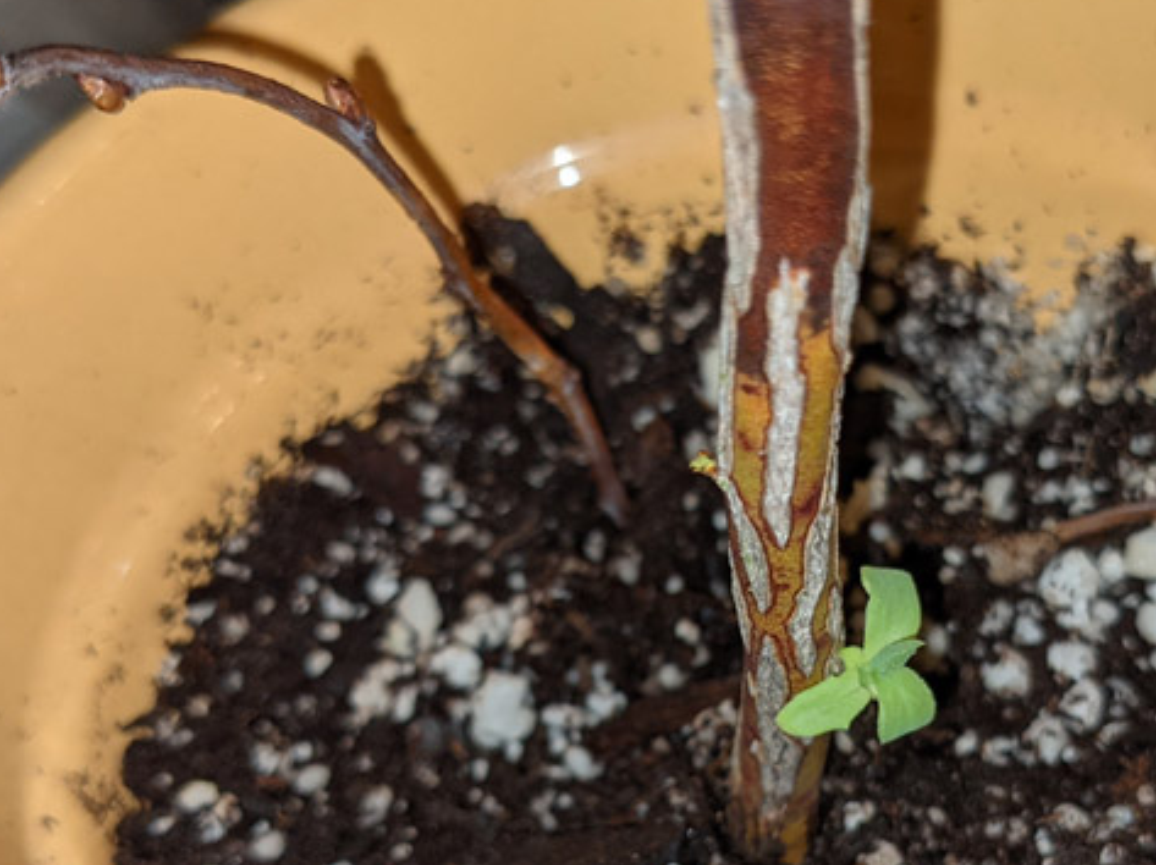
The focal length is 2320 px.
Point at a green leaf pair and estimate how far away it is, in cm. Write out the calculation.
Position in the image: (871, 670)
Endpoints: (817, 736), (912, 577)
Span in the image = sqrt((912 - 817)^2 + (736 - 577)^2) = 185 px
True span ≈ 1.9 cm
Depth = focal length * true span / span in the image = 2320 * 1.9 / 185 = 23.8 cm
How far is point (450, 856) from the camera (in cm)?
29.8
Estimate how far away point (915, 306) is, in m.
0.34
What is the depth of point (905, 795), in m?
0.29
